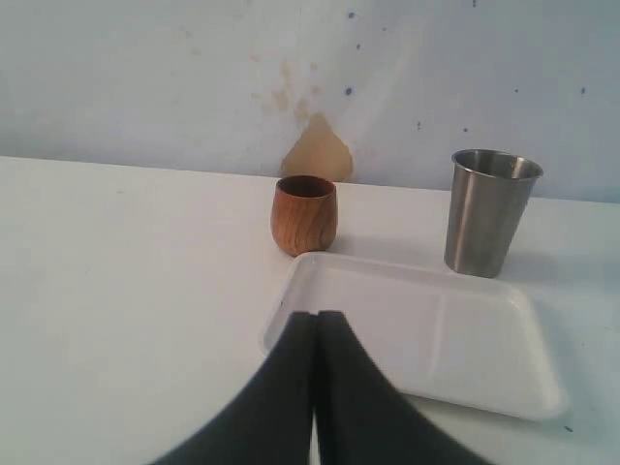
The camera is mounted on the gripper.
**Can you estimate how far the spot at (492, 183) is from the spot at (412, 448), in cm? Answer in JSON.**
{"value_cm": 44.2}

**If I'm looking through this camera, how far away is the spot at (334, 328), in cm? Answer in JSON.**
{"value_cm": 10.3}

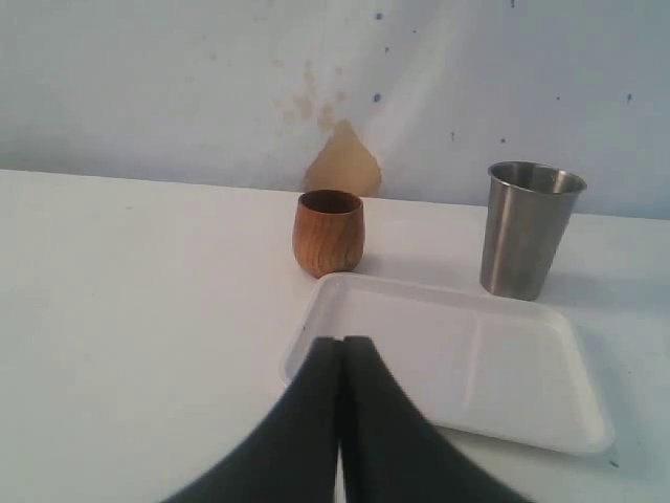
**Can you estimate how far the spot at (161, 213) is from the spot at (214, 35), in cm? Answer in JSON.**
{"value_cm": 24.7}

**If I'm looking through this camera, how far away is the spot at (315, 129), in cm? Answer in JSON.**
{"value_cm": 74.1}

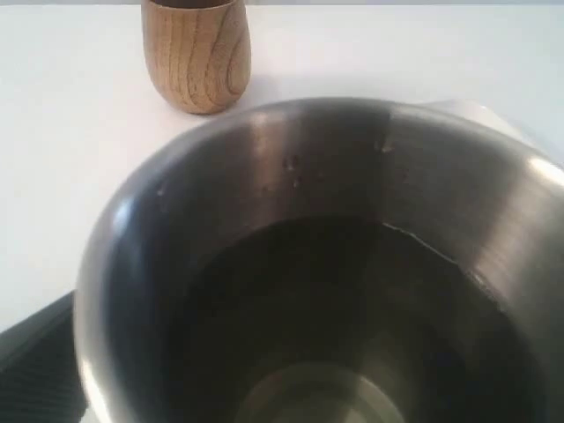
**Can you estimate how far the spot at (165, 107) is from the spot at (70, 271), in cm? Answer in JSON.**
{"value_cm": 17.1}

**If I'm looking through this camera, how far away is the spot at (445, 299), in cm? Answer in JSON.**
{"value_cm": 11.8}

